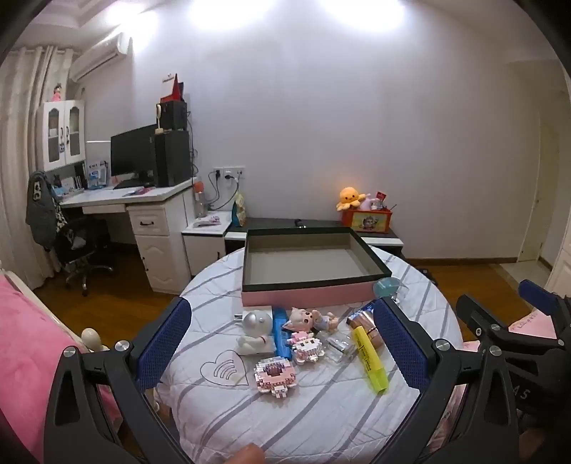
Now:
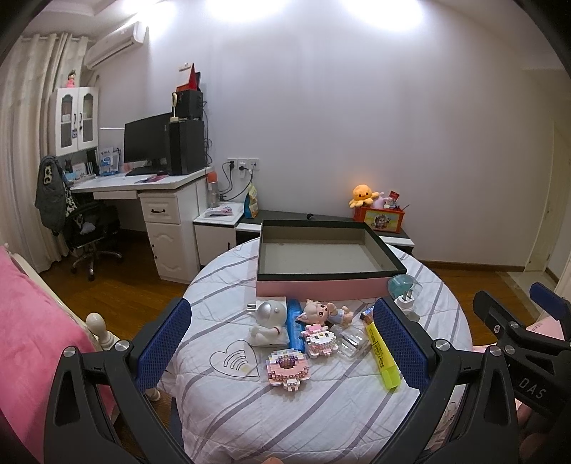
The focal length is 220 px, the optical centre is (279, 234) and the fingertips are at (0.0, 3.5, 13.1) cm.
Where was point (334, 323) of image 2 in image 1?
[320, 329]
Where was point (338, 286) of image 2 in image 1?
[324, 292]
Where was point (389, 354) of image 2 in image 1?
[376, 357]
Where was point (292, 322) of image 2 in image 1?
[279, 331]
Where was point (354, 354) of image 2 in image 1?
[341, 359]
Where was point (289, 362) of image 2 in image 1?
[276, 370]
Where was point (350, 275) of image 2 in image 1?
[335, 281]
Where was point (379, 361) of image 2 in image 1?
[366, 365]
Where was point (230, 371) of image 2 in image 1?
[220, 380]
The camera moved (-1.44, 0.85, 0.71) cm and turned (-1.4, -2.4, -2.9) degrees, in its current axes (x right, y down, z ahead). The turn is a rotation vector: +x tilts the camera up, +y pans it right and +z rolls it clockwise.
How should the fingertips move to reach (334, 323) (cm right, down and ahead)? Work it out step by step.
In image 1: (320, 329)
Lens distortion: too large to triangulate
Depth by eye: about 31.3 cm
Right of the camera: about 8.5 cm
Down from the camera: about 13.7 cm
From the fingertips = (right, down, depth) - fingertips = (8.5, 13.7, 31.3) - (0.0, 3.5, 13.1) = (8.5, 10.2, 18.2) cm
Would closing now pinch that exact spot? no
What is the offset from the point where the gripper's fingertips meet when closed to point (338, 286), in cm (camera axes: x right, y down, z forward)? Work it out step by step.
In image 1: (324, 292)
Lens distortion: small
With the camera's turn undone = (324, 292) rotated by (1.4, 2.4, 2.9) degrees = (330, 289)
Disparity in x = 330 - 338 = -8 px, too small to triangulate
Depth by eye: about 36.7 cm
Right of the camera: about 10.3 cm
Down from the camera: about 9.0 cm
From the fingertips = (right, down, depth) - fingertips = (10.3, 9.0, 36.7) - (0.0, 3.5, 13.1) = (10.3, 5.5, 23.6) cm
Would closing now pinch that exact spot? no
